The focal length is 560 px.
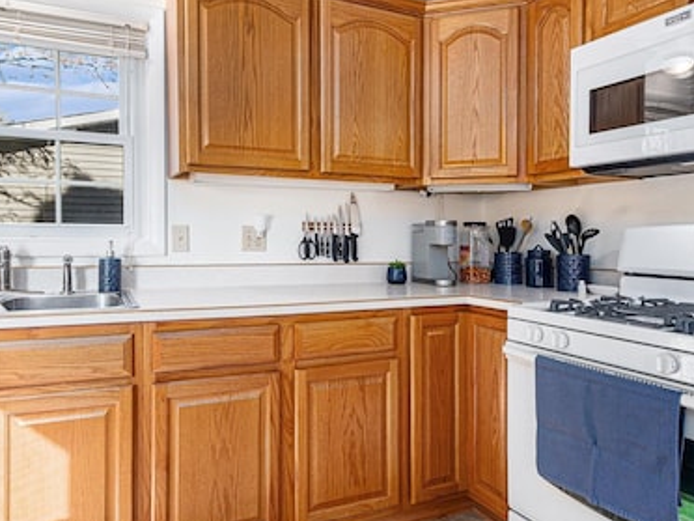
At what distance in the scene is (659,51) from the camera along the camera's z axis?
1802mm

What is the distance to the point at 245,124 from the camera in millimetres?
2199

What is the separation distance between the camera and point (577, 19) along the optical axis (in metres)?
2.18

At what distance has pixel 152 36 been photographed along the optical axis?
7.74 ft

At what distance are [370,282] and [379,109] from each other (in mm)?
850

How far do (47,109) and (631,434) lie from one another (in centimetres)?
241

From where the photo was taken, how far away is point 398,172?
8.34 ft

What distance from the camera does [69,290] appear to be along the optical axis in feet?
7.13

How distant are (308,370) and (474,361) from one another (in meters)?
0.71

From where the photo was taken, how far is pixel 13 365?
5.37 feet

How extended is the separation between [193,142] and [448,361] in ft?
4.38

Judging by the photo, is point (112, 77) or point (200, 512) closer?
point (200, 512)

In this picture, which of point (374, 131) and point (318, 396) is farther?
point (374, 131)

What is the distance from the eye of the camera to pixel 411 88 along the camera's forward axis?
256 centimetres

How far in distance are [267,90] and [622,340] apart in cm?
155

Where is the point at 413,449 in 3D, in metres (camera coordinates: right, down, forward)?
(0.26, 0.75, 2.28)

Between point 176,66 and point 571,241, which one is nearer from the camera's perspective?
point 176,66

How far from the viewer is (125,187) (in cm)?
240

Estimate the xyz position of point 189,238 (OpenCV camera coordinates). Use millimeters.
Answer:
(-691, -100, 2437)

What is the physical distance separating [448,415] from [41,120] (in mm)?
2082

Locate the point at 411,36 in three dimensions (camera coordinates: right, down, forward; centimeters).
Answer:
(29, -102, 254)
